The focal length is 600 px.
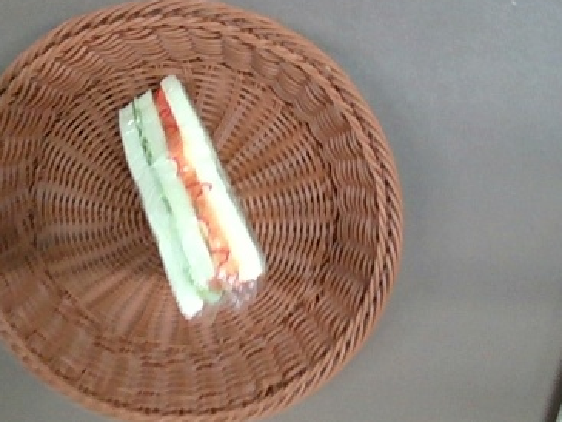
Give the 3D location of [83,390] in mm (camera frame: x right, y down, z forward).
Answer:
(-141, 128, 415)

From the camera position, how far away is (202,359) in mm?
453

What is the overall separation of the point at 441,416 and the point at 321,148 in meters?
0.245

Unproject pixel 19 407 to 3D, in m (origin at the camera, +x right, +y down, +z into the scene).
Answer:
(-0.215, 0.162, 0.473)

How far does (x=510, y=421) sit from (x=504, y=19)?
0.314 meters

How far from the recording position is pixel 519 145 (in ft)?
1.455

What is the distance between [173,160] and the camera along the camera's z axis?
34.9cm

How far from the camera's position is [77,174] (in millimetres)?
410

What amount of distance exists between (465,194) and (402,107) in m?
0.081

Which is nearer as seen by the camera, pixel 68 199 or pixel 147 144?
pixel 147 144

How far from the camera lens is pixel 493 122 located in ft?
1.437

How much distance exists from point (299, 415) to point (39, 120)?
30.5 centimetres

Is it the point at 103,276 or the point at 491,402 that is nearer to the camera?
the point at 103,276

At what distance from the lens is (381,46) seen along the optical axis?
1.373 ft

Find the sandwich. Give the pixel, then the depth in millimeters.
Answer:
(187, 200), 339 millimeters

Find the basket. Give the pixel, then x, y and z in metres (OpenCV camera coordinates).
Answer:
[37, 276], at (-0.179, 0.048, 0.424)

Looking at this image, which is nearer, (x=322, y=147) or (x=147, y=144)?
(x=147, y=144)

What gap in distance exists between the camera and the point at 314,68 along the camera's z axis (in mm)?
360

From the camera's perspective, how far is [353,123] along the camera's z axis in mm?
368
